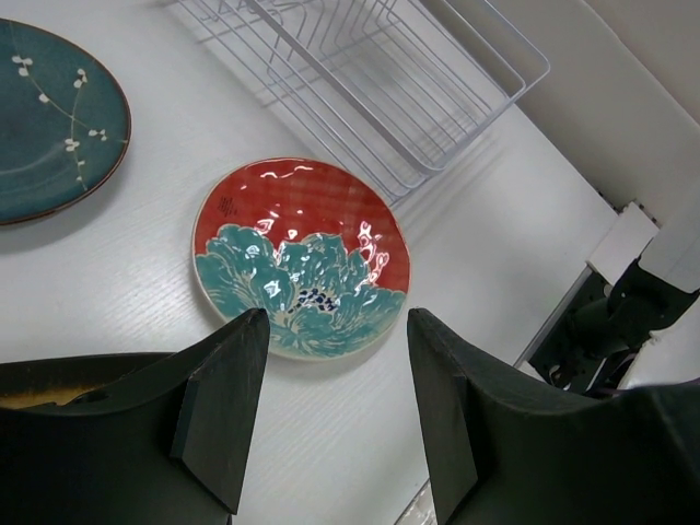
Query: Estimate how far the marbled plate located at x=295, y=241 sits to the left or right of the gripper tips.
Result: The off-center distance of the marbled plate located at x=295, y=241 from the gripper centerline is 5.1 centimeters left.
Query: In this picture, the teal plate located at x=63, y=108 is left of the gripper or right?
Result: The side of the gripper that the teal plate located at x=63, y=108 is on is the left.
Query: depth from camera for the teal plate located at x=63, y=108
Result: From the viewpoint of this photo, the teal plate located at x=63, y=108 is 39.4 centimeters away.
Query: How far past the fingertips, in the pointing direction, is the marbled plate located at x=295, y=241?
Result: Ignoring sideways offset, the marbled plate located at x=295, y=241 is ahead of the fingertips along the tool axis by 21.2 centimeters.
